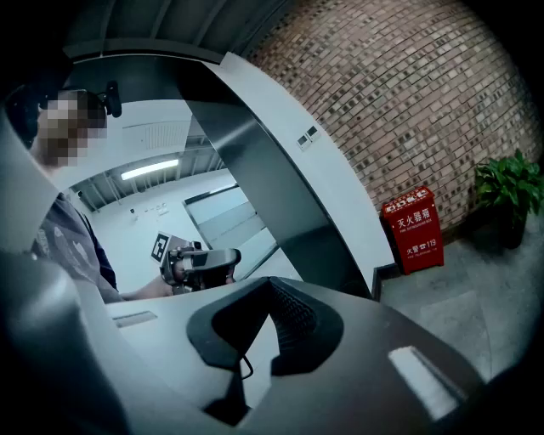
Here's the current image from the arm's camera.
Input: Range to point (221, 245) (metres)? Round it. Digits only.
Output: 3.2
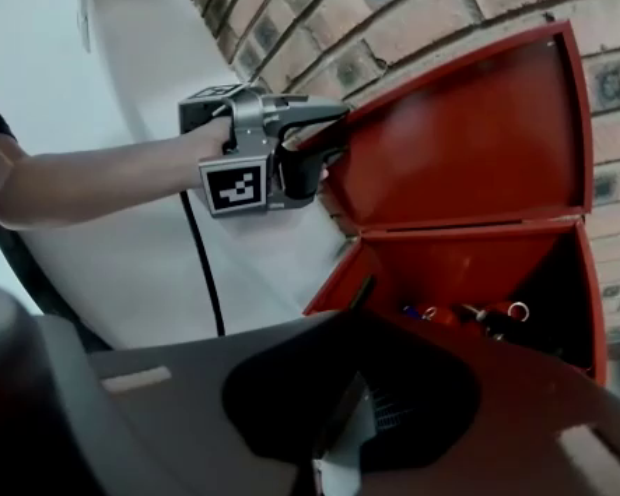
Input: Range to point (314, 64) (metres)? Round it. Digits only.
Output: 0.2
